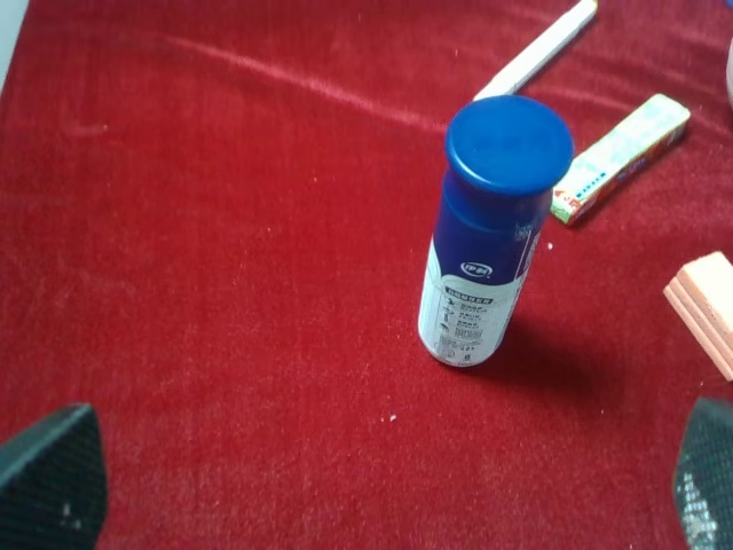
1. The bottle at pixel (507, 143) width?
4.7 cm
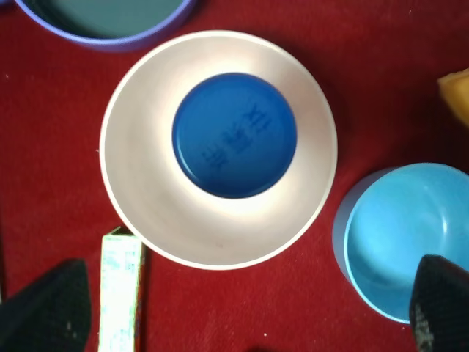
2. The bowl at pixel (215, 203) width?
15.7 cm
